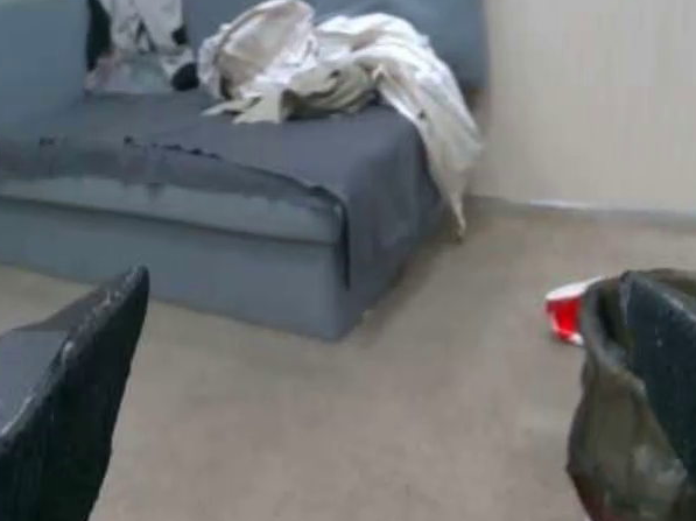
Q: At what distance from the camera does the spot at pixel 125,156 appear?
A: about 4 ft
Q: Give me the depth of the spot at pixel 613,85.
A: about 5 ft
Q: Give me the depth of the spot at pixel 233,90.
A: about 5 ft
